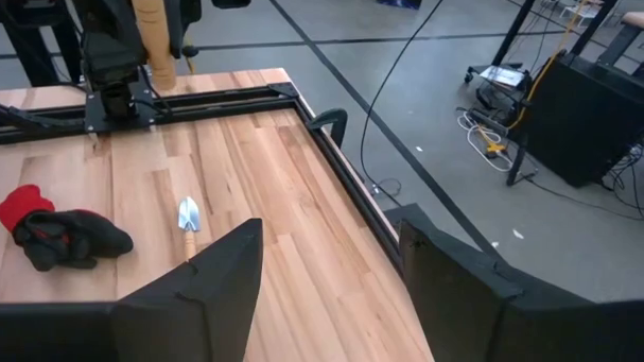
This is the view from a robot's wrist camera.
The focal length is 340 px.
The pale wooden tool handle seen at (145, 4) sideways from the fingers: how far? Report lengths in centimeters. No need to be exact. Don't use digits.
Ten centimetres left.
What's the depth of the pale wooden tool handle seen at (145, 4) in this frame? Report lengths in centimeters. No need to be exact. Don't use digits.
Nineteen centimetres.
